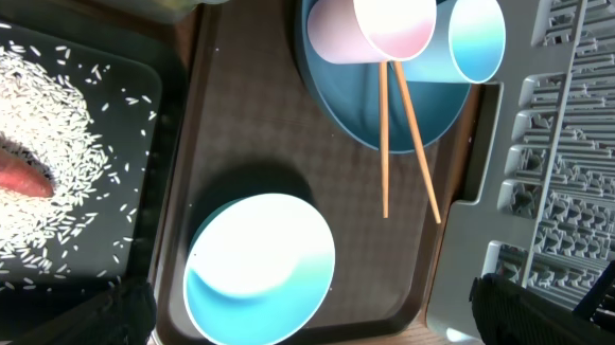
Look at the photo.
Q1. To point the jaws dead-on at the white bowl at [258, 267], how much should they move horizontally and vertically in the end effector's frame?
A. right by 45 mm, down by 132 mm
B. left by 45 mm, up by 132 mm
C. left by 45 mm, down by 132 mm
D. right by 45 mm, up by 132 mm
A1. C

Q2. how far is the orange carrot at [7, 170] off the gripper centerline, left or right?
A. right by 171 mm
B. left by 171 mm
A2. B

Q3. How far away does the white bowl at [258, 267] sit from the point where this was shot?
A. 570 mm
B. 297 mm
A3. B

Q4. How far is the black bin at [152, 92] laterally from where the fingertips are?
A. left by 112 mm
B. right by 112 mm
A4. A

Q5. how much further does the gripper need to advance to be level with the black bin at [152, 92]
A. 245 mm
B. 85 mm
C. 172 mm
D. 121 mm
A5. C

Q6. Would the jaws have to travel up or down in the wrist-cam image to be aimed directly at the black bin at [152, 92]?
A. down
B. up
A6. B

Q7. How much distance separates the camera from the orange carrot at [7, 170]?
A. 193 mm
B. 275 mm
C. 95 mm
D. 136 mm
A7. A

